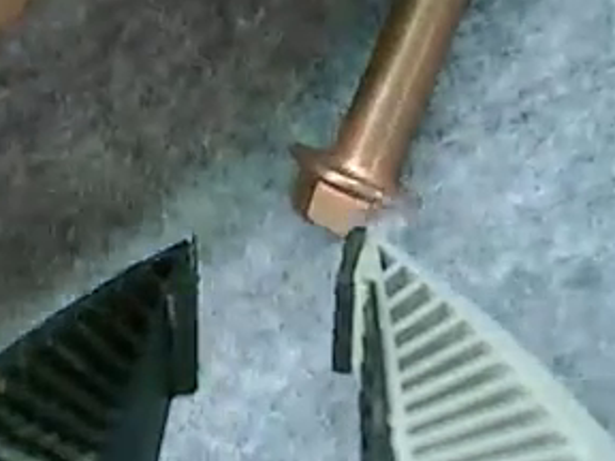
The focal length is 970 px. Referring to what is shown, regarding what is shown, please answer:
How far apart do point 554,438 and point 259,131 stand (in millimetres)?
65

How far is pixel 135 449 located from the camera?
0.106 meters

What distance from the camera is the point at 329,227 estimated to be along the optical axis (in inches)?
5.42

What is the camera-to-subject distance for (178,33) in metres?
0.136

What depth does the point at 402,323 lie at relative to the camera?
4.37 inches

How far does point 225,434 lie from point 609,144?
73 mm

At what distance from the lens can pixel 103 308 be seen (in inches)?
4.42

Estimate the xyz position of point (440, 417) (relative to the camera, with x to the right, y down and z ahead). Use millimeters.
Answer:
(13, 17, 96)

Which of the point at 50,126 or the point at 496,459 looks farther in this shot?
the point at 50,126

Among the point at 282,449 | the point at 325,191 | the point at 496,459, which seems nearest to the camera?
the point at 496,459

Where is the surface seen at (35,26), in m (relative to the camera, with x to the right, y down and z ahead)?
(-0.040, -0.029, 0.136)

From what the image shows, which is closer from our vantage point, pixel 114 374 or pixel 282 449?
pixel 114 374

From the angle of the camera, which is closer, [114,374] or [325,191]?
[114,374]

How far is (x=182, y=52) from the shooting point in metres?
0.137

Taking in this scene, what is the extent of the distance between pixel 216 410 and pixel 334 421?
0.060 ft

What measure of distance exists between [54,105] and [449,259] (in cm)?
6.3

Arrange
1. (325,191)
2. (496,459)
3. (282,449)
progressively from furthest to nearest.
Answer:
(282,449) → (325,191) → (496,459)

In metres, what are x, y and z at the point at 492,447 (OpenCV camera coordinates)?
(0.017, 0.019, 0.093)

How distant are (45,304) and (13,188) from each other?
0.019 m

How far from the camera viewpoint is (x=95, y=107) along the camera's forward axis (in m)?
0.140

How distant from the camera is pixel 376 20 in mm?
136

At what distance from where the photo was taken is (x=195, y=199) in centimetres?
14.5

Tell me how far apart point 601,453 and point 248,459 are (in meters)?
0.076
